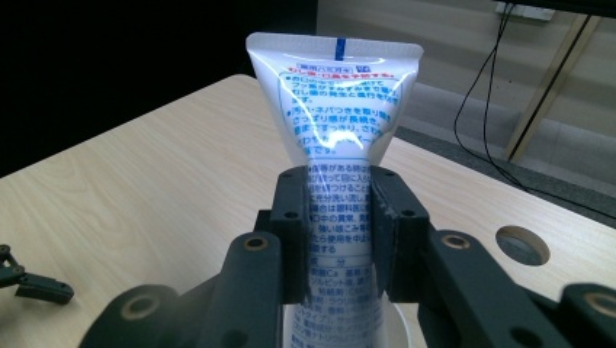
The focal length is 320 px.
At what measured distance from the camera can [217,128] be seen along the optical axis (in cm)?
50.0

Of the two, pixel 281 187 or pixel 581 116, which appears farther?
pixel 581 116

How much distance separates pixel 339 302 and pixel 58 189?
0.457 m

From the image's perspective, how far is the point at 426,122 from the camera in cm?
157.0

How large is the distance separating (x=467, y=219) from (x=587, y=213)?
1254 millimetres

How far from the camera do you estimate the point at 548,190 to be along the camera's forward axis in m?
1.304

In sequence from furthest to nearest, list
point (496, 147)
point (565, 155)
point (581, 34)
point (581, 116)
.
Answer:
1. point (496, 147)
2. point (565, 155)
3. point (581, 116)
4. point (581, 34)

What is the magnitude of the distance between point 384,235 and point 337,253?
1.6 centimetres

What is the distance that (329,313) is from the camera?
0.293ft

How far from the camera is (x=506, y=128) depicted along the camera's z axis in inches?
53.64

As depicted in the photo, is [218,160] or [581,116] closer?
[218,160]

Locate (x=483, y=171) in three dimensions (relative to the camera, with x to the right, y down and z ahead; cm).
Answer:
(77.3, -0.8, 138.4)

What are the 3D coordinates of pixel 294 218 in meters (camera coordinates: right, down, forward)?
(-0.003, 0.010, 0.074)

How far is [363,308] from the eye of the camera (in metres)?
0.090

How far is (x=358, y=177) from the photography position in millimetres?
95

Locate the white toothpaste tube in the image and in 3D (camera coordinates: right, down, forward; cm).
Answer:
(334,115), at (0.9, -1.9, 10.2)

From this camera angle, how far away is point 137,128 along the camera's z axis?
1.657 feet

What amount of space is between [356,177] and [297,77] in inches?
1.62
